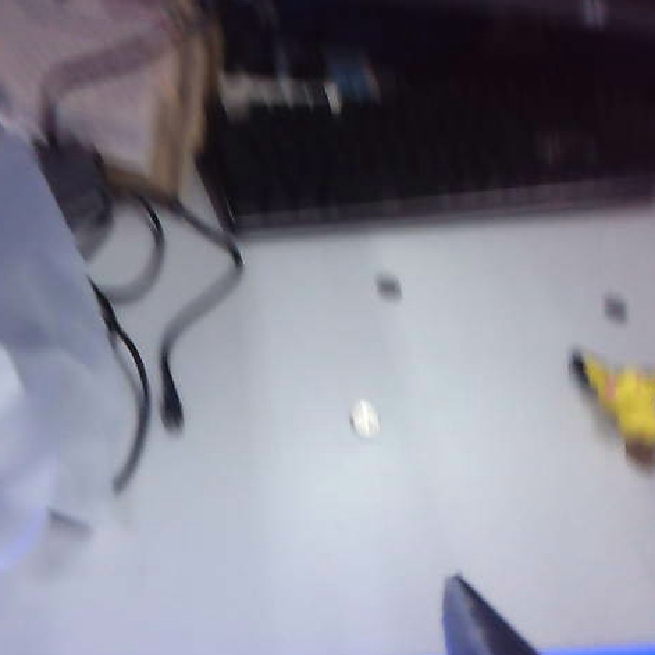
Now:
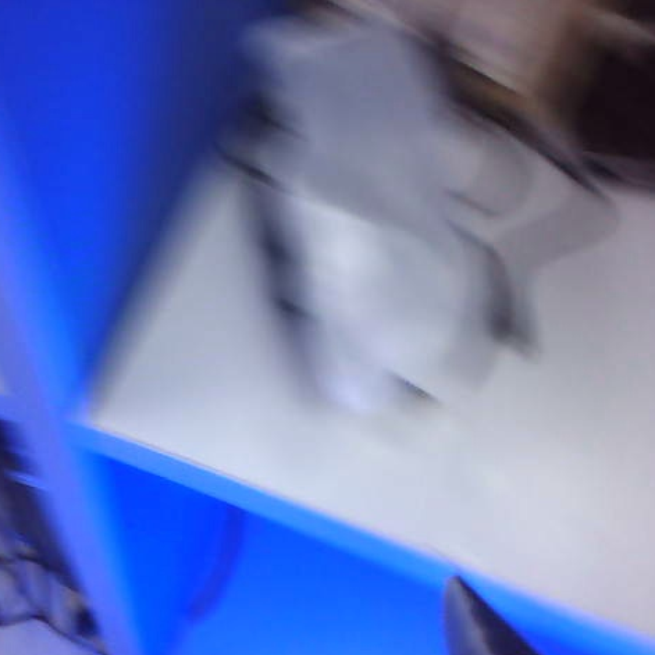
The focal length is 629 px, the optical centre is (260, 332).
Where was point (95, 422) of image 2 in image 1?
out of view
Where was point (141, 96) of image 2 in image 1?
out of view
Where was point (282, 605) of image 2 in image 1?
out of view
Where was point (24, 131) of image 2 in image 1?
out of view
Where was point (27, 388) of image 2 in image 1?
out of view
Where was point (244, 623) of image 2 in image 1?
out of view
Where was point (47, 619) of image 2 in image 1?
out of view
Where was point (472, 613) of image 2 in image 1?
on the gripper
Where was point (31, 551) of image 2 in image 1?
out of view
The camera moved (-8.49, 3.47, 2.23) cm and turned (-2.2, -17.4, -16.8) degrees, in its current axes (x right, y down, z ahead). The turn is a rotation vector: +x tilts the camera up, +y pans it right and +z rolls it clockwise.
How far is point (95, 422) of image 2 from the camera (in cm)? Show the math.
Same point in image 1: out of view, so can't triangulate
Depth by eye ≈ 29.4 cm
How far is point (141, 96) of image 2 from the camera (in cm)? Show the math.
Same point in image 1: out of view, so can't triangulate
Depth by eye ≈ 28.4 cm
